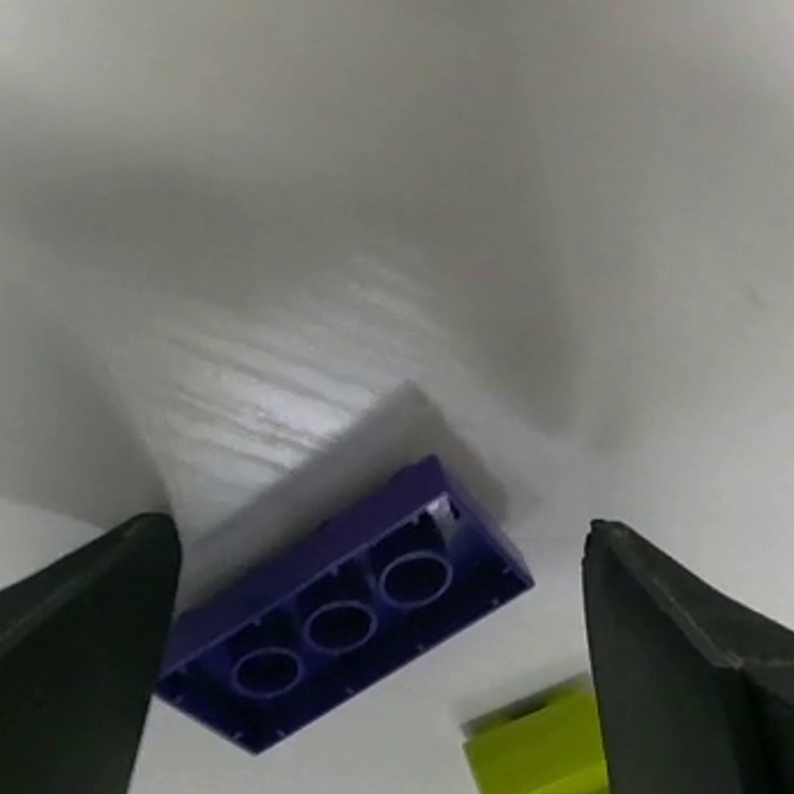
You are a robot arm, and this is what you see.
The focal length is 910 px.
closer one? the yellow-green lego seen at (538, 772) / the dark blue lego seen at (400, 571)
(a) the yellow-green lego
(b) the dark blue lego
(b)
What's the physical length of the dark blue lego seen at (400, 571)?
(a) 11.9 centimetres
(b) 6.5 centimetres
(b)
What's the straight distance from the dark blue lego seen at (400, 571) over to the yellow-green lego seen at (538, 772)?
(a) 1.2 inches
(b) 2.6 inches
(b)
